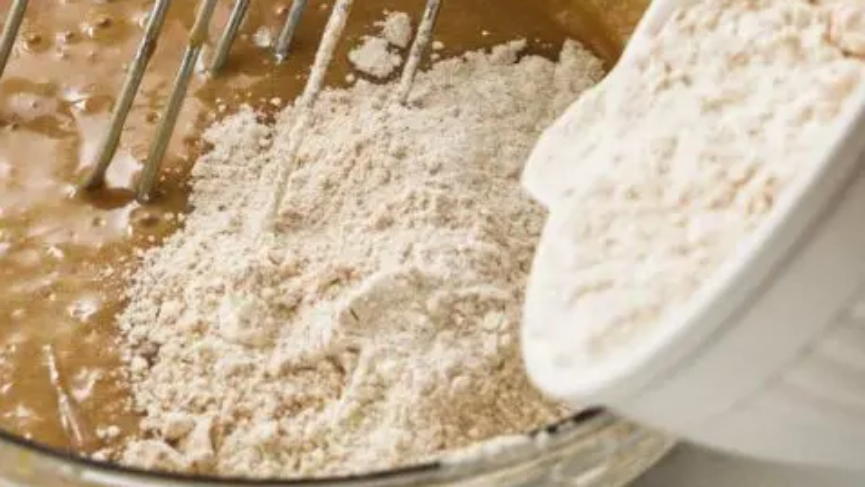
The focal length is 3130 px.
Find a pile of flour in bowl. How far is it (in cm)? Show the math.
Location: (350, 276)
Opposite edges: (165, 469), (572, 46)
Size in the image = sqrt((572 - 165)**2 + (469 - 46)**2) = 587 px
Actual size ~ 12.4 cm
Depth = focal length * actual size / size in the image = 3130 * 12.4 / 587 = 66.1 cm
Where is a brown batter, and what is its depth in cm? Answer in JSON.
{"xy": [13, 196], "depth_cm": 70.3}
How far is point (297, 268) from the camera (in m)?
0.665
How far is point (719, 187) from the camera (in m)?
0.576
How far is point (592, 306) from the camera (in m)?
0.571
